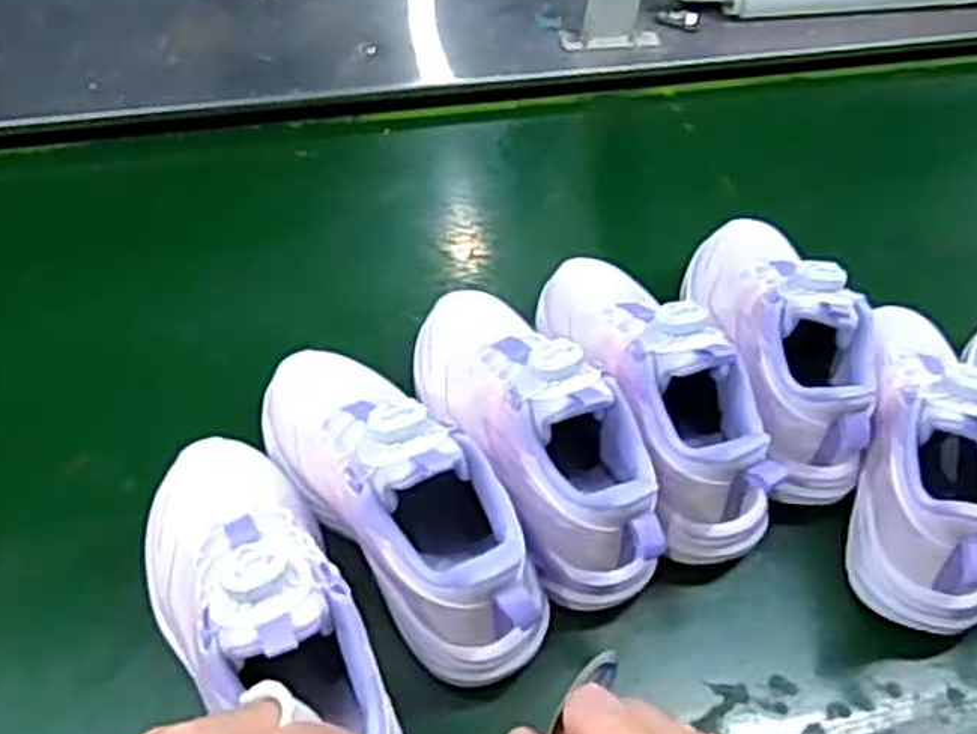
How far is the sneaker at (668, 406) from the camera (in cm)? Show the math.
Edge pixels: (575, 257), (746, 555)
True size parallel to the image plane ≈ 19.8 cm
Size in the image = √((746 − 575)² + (555 − 257)²) = 344 px
Focal length ≈ 940 px
Depth = focal length × true size / size in the image = 940 × 19.8 / 344 = 54.1 cm
